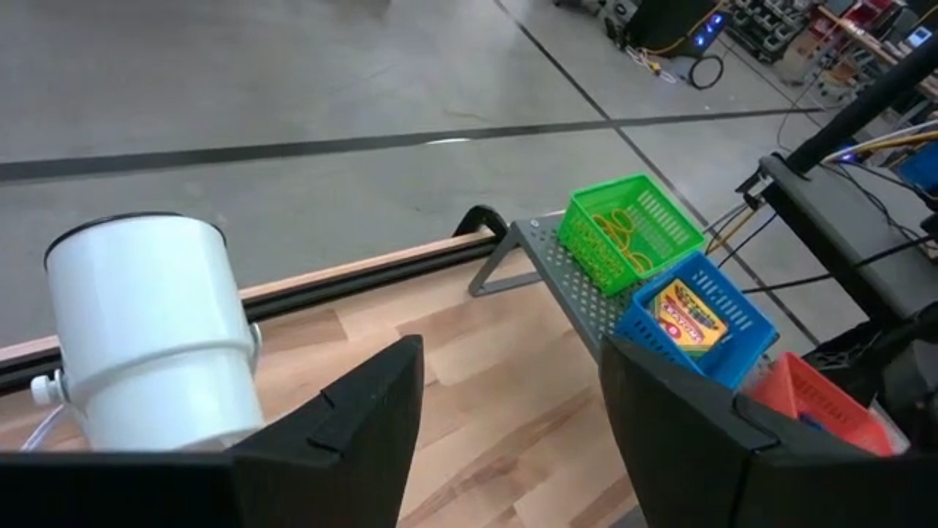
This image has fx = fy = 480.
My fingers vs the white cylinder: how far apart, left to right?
19.9 centimetres left
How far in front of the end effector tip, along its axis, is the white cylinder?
roughly 15.2 centimetres
